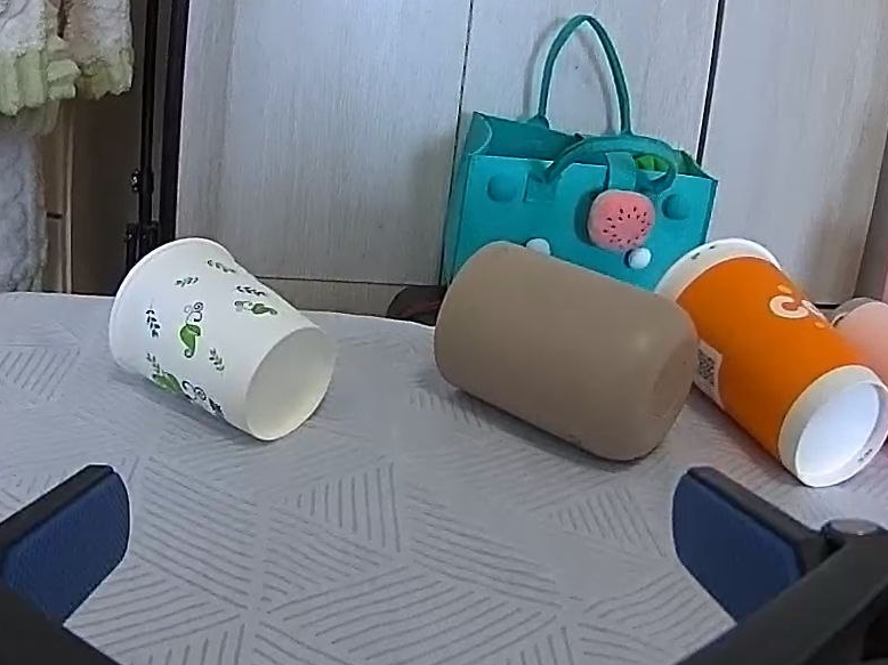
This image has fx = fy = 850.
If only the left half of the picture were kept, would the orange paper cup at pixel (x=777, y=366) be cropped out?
yes
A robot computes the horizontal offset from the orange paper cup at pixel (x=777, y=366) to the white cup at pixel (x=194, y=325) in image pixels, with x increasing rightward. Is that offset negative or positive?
negative
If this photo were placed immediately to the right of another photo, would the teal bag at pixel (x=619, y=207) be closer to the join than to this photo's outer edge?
no
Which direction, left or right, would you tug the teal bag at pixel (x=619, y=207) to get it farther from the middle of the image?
right
